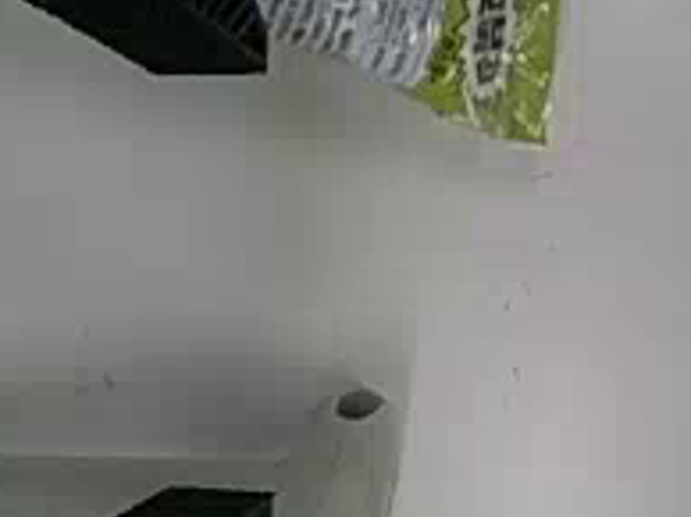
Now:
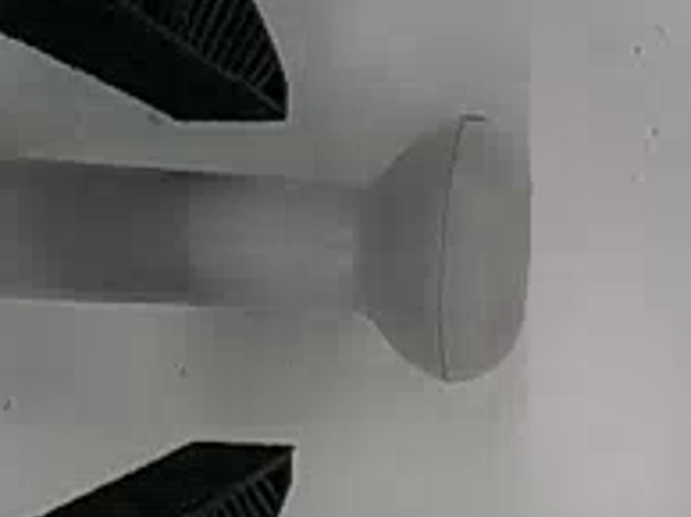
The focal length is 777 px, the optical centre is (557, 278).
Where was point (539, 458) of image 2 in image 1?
out of view
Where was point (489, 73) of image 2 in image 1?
[383, 331]
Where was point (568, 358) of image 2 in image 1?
out of view
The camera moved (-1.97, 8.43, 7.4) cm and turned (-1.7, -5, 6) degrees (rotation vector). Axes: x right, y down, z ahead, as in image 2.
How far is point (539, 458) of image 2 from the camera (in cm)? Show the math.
Match in image 1: out of view, so can't triangulate
Estimated depth ≈ 27.2 cm
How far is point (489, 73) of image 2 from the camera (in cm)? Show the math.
Match in image 1: (383, 331)
Lens distortion: small
Corrected for the turn = (383, 331) rotated by (1.7, 5, -6) degrees = (458, 321)
Disparity in y = 321 - 73 = 248 px
Pixels from centre = 321 - 278 = 43 px
Depth = (focal length · move down - pixels from centre · move ahead) / disparity = (777 · 8.43 - 43 · 7.4) / 248 = (6550.11 - 318.2) / 248 = 6231.91 / 248 = 25.1 cm
